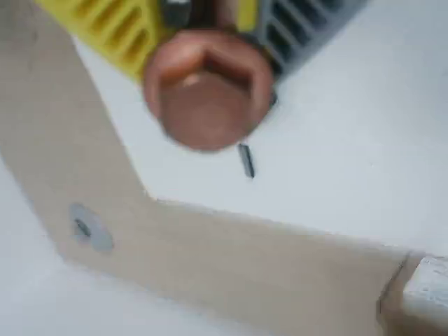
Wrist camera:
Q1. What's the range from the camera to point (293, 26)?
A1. Looks like 7.9 cm.

